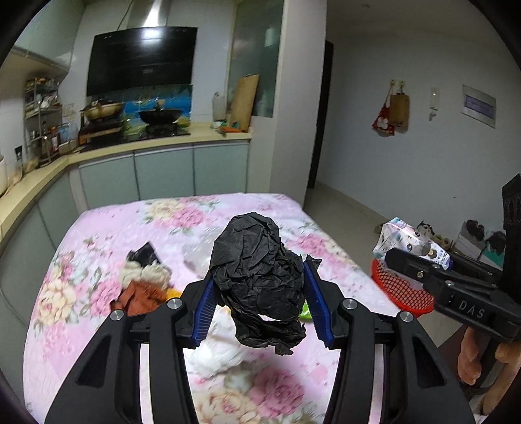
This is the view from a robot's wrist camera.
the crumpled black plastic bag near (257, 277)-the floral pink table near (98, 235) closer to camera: crumpled black plastic bag
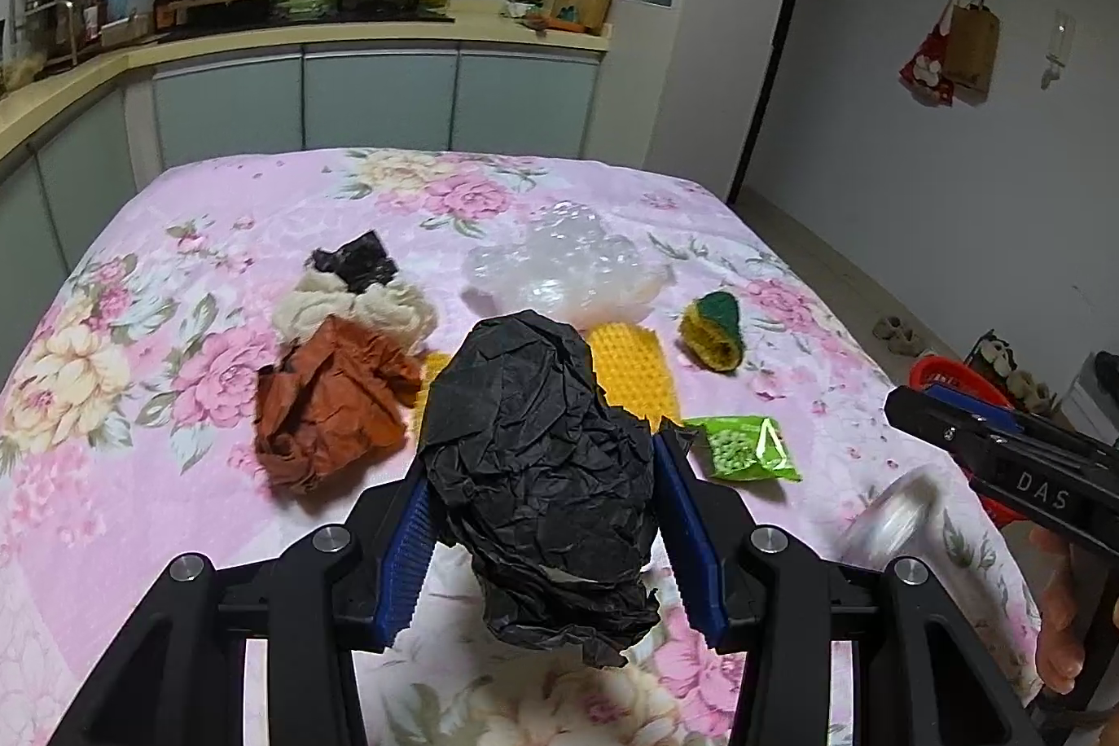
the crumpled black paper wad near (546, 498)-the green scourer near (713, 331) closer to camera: crumpled black paper wad
